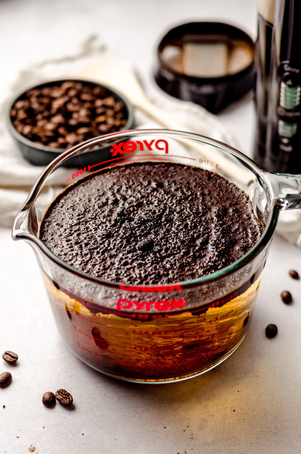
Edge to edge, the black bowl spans 0.095 metres.
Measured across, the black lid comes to 0.089 metres.
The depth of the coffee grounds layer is 0.482 metres.
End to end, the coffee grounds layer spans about 0.139 metres.
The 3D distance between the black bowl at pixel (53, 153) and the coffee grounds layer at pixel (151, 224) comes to 0.145 metres.
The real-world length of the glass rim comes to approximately 0.147 metres.
